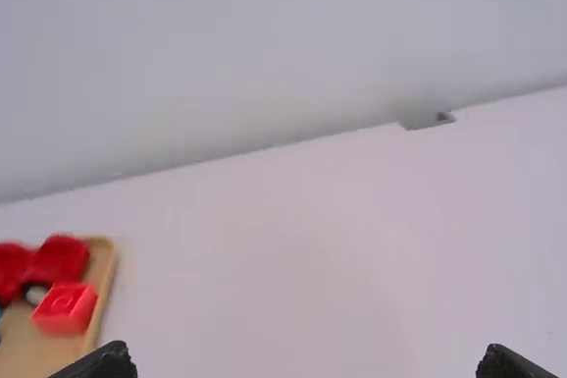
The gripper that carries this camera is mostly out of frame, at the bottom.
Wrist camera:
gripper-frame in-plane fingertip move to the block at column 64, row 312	left 173 mm, down 105 mm
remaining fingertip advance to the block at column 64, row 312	149 mm
